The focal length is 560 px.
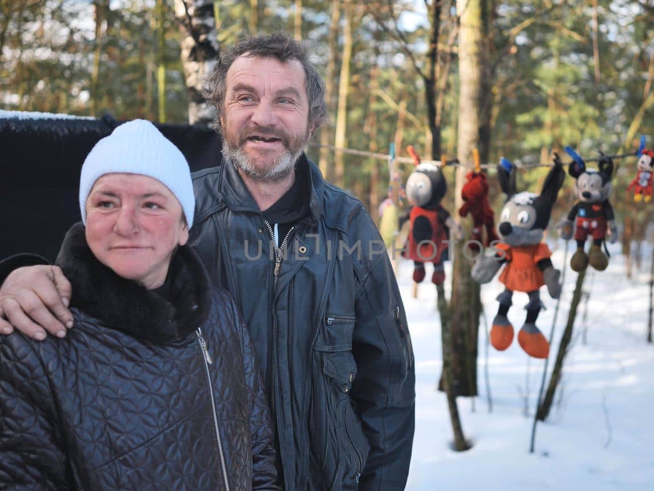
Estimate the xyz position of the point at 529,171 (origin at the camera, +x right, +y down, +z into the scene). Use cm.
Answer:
(478, -173, 1294)

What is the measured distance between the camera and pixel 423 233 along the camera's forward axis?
3138mm

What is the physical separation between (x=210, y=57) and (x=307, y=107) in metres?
1.68

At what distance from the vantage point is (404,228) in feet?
11.5

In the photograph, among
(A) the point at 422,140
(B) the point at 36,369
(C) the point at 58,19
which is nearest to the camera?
(B) the point at 36,369

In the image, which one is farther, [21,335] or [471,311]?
[471,311]

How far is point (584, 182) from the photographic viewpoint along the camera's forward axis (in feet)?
9.13

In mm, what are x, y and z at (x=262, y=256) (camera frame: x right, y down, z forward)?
(-202, 33, 1809)

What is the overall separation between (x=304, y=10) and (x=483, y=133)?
10649 millimetres

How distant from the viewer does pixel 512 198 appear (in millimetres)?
2930

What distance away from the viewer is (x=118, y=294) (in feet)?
4.07

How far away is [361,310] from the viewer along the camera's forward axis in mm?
1954

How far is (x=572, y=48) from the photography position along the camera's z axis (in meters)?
11.7

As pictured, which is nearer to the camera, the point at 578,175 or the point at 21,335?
the point at 21,335

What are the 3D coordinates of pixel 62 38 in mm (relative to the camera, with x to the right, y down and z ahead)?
(-4386, -3443, 9811)

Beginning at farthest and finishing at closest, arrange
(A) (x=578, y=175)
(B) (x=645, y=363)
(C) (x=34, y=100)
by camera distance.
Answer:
(C) (x=34, y=100) → (B) (x=645, y=363) → (A) (x=578, y=175)

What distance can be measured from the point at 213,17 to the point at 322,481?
262 cm

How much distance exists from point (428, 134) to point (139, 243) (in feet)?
33.7

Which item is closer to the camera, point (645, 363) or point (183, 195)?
point (183, 195)

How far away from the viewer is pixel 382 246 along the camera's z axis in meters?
2.00

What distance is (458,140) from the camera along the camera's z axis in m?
4.48

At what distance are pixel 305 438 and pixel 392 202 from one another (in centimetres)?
200

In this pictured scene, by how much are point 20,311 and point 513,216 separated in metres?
2.31
